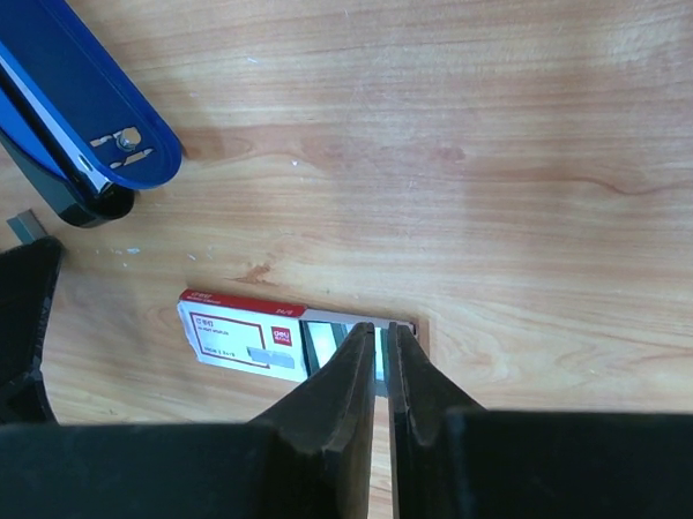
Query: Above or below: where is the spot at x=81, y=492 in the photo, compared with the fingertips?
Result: below
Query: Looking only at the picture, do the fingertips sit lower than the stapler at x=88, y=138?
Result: yes
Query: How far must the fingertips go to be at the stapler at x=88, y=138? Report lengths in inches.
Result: 5 in
